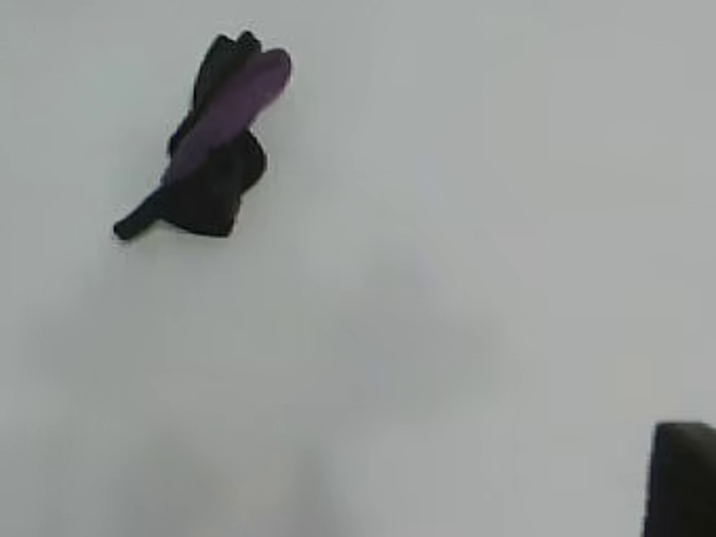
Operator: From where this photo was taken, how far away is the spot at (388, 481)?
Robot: 41.8 cm or so.
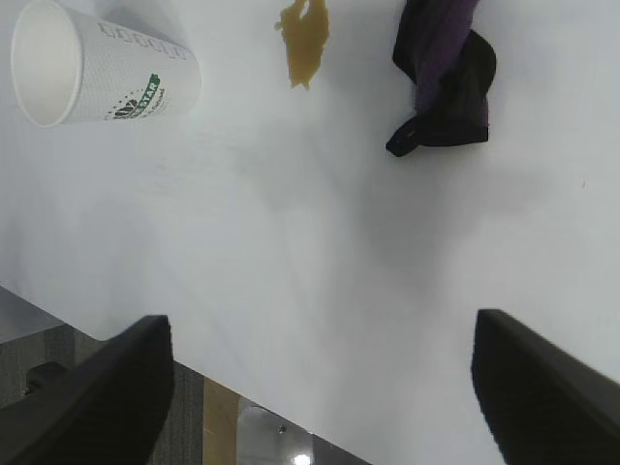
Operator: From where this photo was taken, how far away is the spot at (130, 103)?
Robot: 35.3 cm or so.
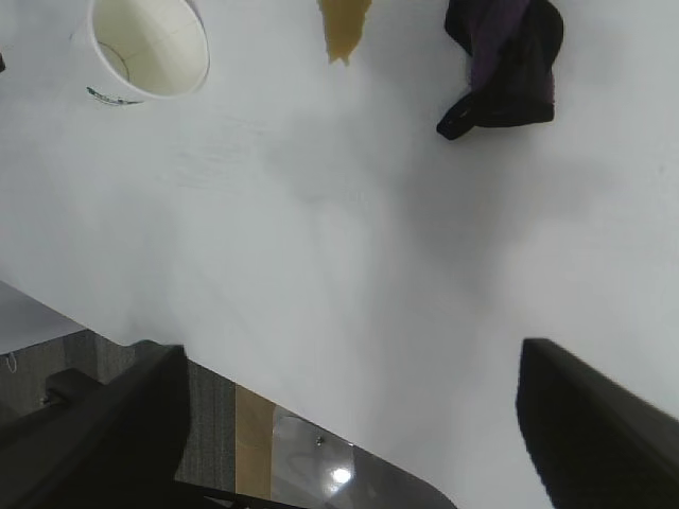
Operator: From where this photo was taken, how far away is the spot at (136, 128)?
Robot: 46.7 cm or so.
